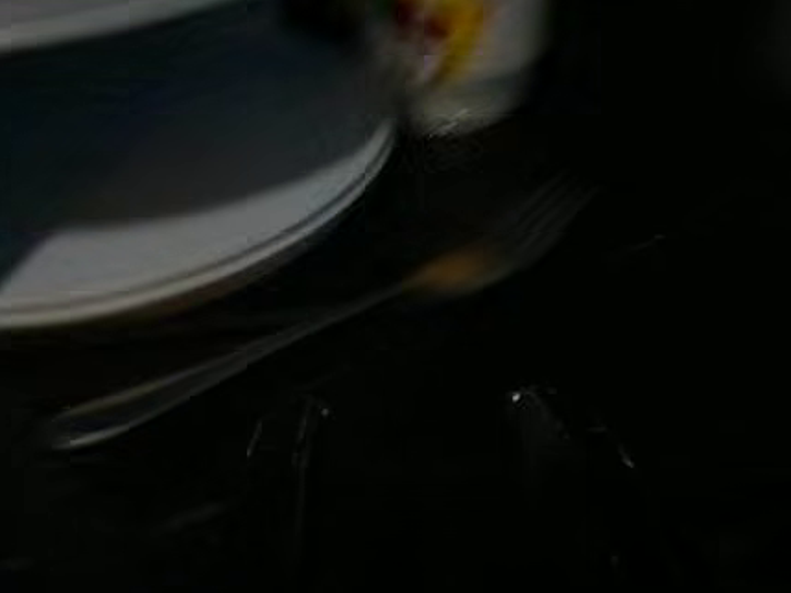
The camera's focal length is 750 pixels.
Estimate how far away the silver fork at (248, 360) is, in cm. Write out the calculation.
Real size ≈ 19.4 cm
Endpoints: (58, 450), (586, 203)
Size in pixels = √((586 - 58)² + (450 - 203)²) = 583 px
Depth = focal length × real size / size in pixels = 750 × 19.4 / 583 = 25.0 cm
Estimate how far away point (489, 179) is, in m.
0.29
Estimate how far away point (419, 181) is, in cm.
29.0
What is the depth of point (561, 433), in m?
0.10
